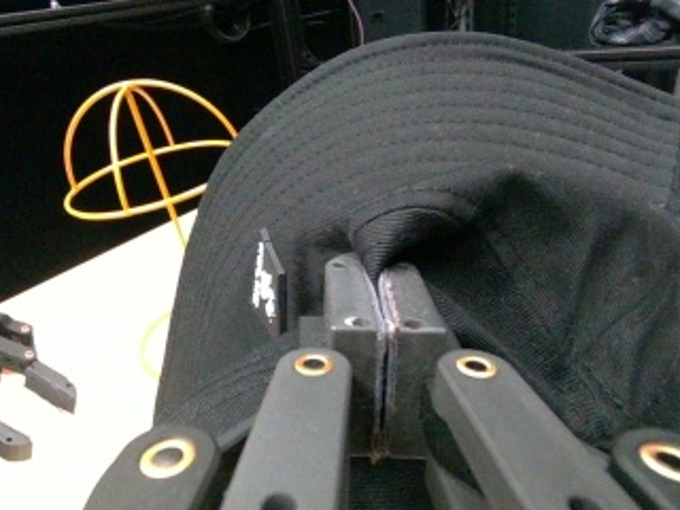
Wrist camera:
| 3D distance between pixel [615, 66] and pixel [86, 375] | 120cm. |
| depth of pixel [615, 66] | 106cm. |
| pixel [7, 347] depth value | 31cm. |
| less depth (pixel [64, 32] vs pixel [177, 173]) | Pixel [64, 32]. |
